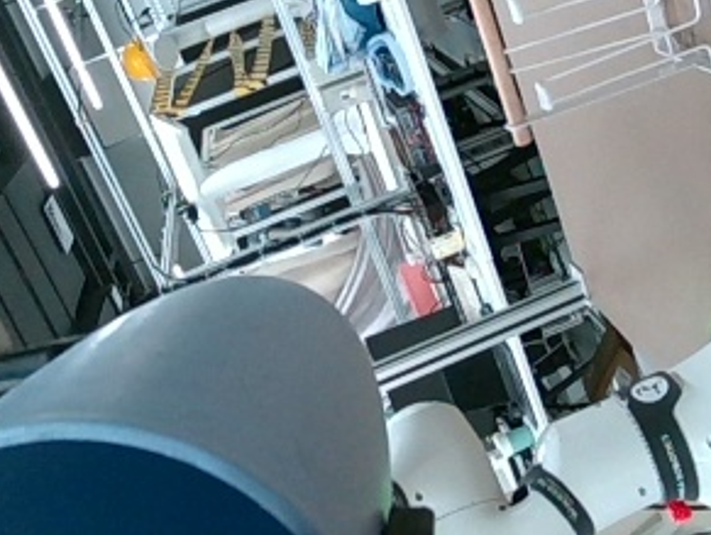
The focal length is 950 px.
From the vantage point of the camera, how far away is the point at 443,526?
0.888m

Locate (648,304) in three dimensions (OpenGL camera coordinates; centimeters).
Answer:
(40.0, -5.0, -126.2)

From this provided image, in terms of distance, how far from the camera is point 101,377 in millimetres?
139

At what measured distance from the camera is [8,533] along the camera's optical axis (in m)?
0.172

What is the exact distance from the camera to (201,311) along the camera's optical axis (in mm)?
167

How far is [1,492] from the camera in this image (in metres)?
0.169

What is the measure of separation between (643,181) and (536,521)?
0.419 meters

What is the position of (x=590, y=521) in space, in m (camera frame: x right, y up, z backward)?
(0.225, -0.242, -0.901)

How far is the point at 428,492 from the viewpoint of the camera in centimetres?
90.3

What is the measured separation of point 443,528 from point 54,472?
2.443 ft

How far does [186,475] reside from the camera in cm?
20.4

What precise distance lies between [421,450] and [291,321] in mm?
775

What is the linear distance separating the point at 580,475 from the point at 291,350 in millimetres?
792

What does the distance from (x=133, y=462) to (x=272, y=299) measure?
0.048 m

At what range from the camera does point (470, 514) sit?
0.896 m

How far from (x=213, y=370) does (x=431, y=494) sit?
2.586 ft

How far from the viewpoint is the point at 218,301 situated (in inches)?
6.82

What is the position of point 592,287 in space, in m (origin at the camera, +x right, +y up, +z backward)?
(0.398, -0.032, -1.562)
